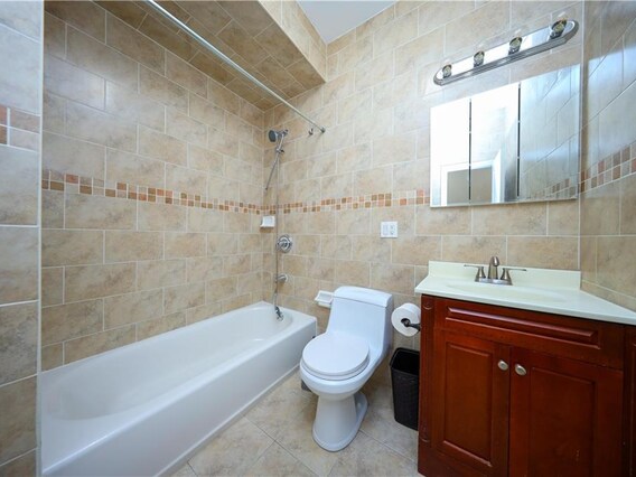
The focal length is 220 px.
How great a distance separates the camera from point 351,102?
1792 mm

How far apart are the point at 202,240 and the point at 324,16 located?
197 centimetres

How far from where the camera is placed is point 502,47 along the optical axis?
123 centimetres

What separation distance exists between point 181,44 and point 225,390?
229 cm

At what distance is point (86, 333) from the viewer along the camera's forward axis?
133 centimetres

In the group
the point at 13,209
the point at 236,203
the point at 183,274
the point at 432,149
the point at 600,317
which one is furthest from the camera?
the point at 236,203

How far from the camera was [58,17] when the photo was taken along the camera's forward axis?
121cm

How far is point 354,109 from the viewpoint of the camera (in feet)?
5.82

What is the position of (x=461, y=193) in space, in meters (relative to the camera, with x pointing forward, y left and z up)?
(1.35, -0.88, 0.28)

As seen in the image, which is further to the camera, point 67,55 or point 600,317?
point 67,55

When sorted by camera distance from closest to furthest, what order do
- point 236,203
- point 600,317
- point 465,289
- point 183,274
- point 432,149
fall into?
point 600,317
point 465,289
point 432,149
point 183,274
point 236,203

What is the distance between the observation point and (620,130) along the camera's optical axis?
2.71 ft

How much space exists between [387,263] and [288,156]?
137 centimetres

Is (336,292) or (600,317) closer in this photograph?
(600,317)

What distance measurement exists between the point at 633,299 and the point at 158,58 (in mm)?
2757

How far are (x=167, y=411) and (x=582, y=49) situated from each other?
8.67 ft

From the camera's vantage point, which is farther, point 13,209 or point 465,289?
point 465,289

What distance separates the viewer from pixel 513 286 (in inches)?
46.1

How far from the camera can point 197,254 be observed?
1842 millimetres

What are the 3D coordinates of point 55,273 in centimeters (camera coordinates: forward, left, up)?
(122, 142, -19)

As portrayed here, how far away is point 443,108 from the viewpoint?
140 centimetres

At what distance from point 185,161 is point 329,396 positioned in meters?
1.87

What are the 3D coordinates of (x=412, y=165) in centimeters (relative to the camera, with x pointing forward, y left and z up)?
(151, -65, 50)
